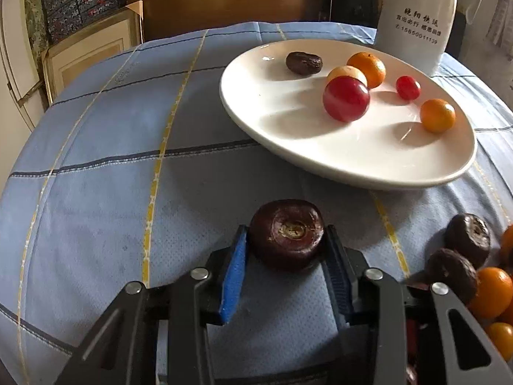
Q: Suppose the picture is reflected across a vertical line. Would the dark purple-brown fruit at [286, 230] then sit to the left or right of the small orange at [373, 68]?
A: Right
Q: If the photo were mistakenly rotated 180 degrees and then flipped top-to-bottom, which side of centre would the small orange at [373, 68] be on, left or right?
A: Left
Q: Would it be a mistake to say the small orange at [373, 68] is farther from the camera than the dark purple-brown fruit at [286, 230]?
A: No
